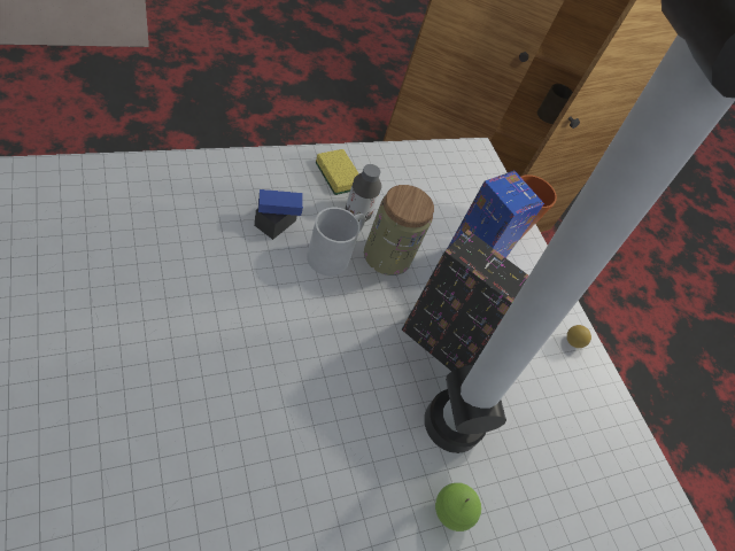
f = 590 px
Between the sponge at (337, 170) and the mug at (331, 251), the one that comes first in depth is the mug.
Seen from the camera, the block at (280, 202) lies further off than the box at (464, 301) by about 15 cm.
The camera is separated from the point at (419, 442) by 85 cm.
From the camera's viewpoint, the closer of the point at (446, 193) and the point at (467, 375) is the point at (467, 375).
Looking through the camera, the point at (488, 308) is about 79 cm away.
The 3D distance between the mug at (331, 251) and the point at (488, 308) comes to 27 cm.
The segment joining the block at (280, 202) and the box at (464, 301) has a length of 35 cm.
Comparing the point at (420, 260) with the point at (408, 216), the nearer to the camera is the point at (408, 216).
